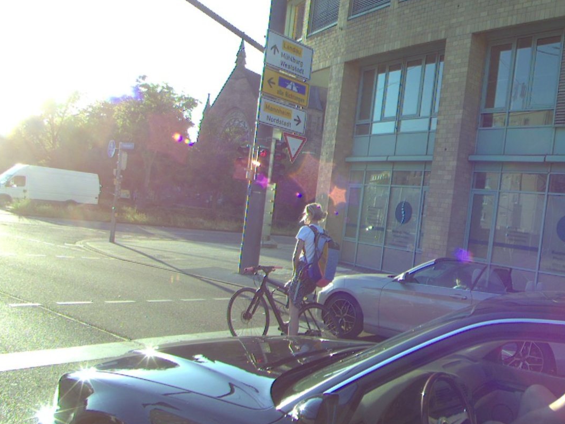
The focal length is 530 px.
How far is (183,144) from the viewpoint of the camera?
208 ft

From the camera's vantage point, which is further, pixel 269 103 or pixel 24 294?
pixel 269 103

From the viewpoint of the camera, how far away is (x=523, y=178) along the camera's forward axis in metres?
14.1

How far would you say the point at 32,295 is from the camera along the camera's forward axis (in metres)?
8.42

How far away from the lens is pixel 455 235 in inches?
547

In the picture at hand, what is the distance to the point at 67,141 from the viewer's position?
260ft

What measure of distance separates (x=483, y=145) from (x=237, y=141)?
44493mm

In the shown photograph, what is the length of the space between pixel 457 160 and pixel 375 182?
5391 millimetres

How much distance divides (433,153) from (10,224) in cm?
1668

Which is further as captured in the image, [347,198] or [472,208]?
[347,198]

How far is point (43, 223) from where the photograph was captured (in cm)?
2491

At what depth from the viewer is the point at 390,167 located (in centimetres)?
1694

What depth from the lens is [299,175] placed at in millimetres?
65584

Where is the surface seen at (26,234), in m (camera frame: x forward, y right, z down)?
(19.75, -8.53, 0.79)

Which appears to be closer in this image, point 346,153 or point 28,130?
point 346,153

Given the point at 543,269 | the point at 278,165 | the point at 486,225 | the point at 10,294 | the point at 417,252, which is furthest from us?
the point at 278,165

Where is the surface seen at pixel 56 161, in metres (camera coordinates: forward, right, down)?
(82.52, -31.57, -6.87)

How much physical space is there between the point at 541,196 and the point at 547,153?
3.51ft

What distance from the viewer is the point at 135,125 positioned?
51796 millimetres

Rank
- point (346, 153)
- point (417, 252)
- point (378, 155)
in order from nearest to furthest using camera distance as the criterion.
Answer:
point (417, 252) < point (378, 155) < point (346, 153)

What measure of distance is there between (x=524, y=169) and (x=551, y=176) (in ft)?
2.48

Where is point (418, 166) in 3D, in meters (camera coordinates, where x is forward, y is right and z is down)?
(15.87, 4.21, -1.35)

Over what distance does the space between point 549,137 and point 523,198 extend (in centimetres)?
159
